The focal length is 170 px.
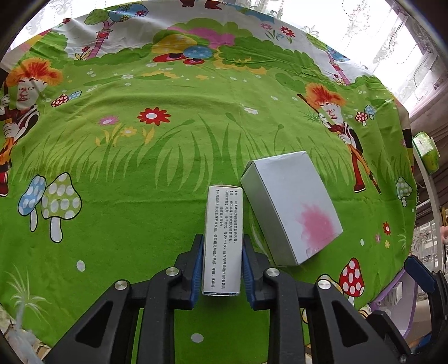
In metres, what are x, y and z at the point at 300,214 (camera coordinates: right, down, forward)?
(0.061, 0.016, 0.123)

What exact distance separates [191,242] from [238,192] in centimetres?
5.5

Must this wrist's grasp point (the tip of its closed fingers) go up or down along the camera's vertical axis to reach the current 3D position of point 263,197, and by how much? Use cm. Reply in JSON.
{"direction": "up", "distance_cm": 3.2}

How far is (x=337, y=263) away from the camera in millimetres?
152

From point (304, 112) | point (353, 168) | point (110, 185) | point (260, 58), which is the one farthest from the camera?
point (260, 58)

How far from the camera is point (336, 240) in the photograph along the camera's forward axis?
6.40 inches

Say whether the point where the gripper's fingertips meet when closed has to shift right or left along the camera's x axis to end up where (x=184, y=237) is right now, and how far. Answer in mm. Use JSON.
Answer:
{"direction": "left", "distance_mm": 29}

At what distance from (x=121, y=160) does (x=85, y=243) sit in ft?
0.280

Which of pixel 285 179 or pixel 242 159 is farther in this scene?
pixel 242 159

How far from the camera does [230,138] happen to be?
0.184m

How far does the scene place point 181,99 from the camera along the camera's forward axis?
198mm

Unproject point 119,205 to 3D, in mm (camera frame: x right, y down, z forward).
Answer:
(-87, 10, 130)

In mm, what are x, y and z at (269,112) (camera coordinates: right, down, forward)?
(70, -117, 223)

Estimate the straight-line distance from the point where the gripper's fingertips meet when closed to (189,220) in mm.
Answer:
30

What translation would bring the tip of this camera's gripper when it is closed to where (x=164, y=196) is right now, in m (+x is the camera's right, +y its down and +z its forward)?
(-0.048, -0.032, 0.013)

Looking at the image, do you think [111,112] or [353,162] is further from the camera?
[353,162]

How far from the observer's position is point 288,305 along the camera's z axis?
5.5cm

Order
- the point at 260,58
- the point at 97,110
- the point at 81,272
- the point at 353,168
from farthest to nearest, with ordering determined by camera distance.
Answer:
the point at 260,58 > the point at 353,168 > the point at 97,110 > the point at 81,272

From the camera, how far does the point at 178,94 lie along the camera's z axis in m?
0.201

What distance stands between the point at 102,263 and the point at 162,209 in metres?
0.070

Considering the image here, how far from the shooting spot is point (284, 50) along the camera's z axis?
11.16 inches

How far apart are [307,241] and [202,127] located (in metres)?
0.156

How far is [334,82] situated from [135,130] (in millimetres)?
454

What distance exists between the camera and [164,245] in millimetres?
127

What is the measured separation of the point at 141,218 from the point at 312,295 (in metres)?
0.131

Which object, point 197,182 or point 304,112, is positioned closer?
point 197,182

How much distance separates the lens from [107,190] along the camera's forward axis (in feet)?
0.433
